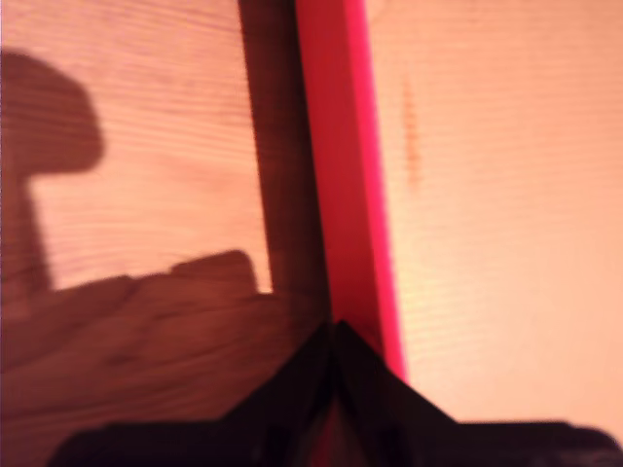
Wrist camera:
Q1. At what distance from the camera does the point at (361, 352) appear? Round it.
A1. 11 cm

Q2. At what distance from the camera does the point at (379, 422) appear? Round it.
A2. 8 cm

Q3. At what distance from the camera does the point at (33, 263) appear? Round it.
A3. 11 cm

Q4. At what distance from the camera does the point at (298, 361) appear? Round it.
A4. 10 cm

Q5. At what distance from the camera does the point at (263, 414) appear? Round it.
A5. 8 cm

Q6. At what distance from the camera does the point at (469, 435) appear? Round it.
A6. 6 cm

